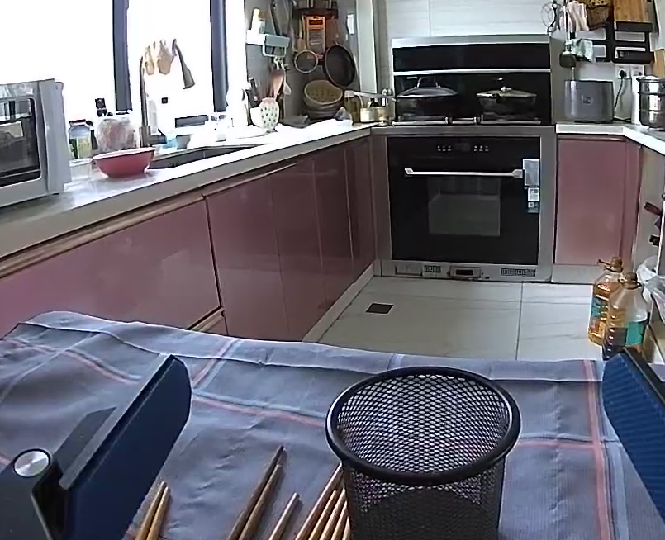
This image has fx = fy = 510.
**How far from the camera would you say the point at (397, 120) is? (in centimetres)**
258.7 cm

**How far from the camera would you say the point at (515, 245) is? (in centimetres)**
235.8 cm

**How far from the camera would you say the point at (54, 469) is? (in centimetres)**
7.0 cm

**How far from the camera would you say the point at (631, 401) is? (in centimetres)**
8.5 cm

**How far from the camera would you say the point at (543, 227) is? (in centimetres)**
226.4 cm

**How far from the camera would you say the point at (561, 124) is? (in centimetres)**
215.0 cm

